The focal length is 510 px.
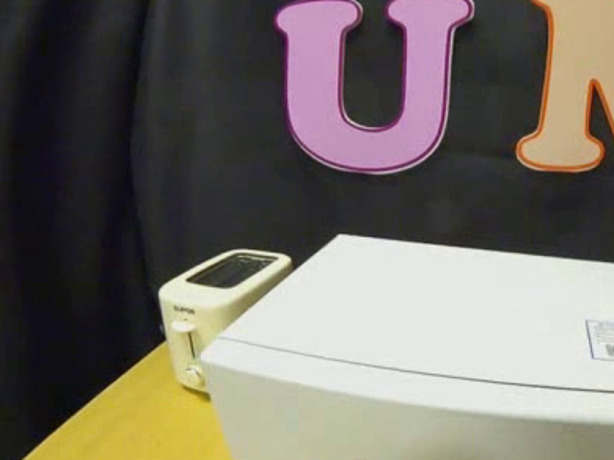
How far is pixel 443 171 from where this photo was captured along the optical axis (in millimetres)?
684

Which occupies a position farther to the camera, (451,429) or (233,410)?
(233,410)

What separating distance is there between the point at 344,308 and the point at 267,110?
0.529m

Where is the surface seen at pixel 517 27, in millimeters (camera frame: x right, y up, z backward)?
(253, 311, -574)

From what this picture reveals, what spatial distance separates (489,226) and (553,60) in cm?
27.9

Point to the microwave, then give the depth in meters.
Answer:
[493,401], 0.245 meters

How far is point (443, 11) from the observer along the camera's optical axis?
0.617 m

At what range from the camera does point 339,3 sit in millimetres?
698

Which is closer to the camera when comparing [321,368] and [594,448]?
[594,448]

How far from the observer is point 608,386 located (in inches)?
9.29

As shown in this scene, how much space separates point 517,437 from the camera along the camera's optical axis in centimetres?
24.1

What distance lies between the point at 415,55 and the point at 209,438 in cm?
62.5

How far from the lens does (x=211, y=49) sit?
2.679 feet

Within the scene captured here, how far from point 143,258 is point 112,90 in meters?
0.355

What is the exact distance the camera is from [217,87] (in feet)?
2.718

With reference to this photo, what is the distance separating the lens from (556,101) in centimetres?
56.8

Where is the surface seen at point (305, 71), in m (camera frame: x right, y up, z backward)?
(-0.017, 0.277, -0.757)

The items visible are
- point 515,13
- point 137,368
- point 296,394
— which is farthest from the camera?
point 137,368
